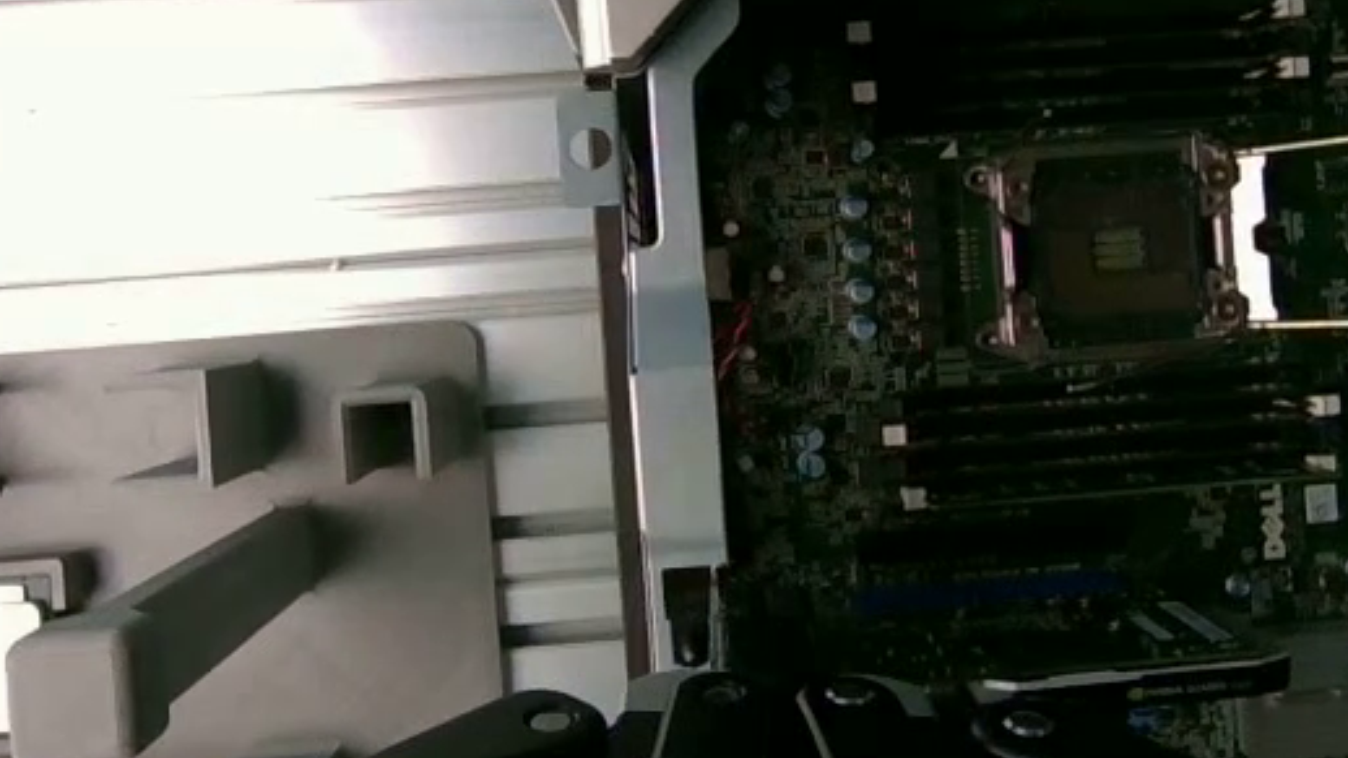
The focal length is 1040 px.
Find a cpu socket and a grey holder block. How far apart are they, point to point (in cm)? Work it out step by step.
Cpu socket: pixel (1112, 256), depth: about 35.8 cm
Grey holder block: pixel (232, 418), depth: about 34.3 cm
Gap in the image plane: about 30.5 cm
Depth gap = 35.8 - 34.3 = 1.5 cm
Straight-line distance = sqrt(gap in the image plane^2 + depth gap^2) = sqrt(30.5^2 + 1.5^2) = 30.5 cm
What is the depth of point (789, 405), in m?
0.355
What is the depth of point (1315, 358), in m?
0.362
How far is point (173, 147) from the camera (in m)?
0.370
